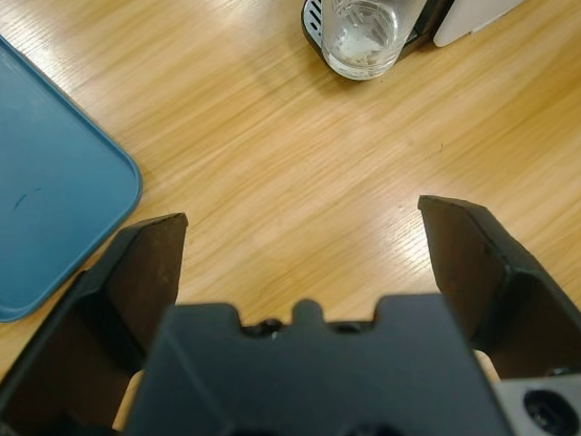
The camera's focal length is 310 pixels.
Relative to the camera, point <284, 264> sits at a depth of 10.0 in.
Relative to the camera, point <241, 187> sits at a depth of 10.5 in.
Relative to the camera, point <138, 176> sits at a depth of 10.3 in.
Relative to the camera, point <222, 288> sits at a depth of 9.9 in.
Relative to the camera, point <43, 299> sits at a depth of 9.7 in.
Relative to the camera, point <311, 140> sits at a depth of 10.8 in.
